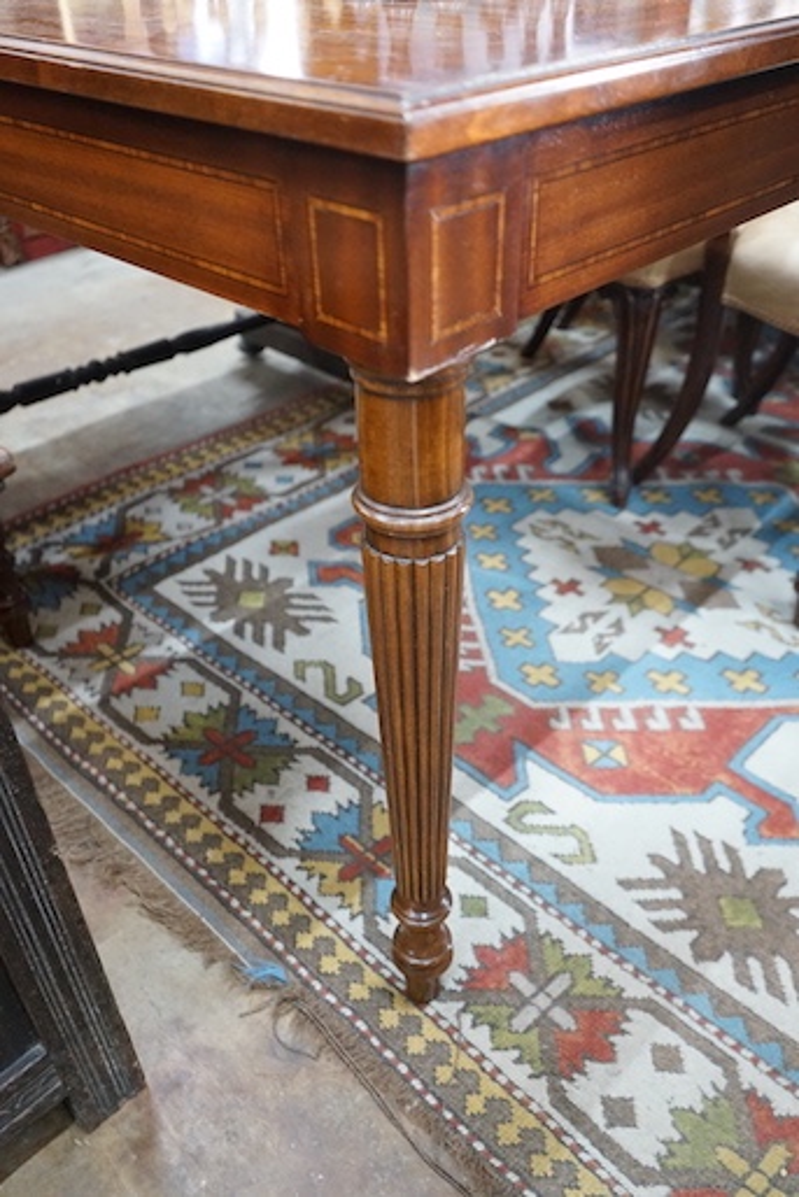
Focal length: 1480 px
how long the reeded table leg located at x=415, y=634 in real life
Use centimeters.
approximately 48 cm
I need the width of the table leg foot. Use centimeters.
approximately 5 cm
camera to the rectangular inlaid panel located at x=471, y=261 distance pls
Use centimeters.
approximately 103 cm
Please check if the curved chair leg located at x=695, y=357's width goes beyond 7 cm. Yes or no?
no
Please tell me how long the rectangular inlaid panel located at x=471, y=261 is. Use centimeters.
approximately 10 cm
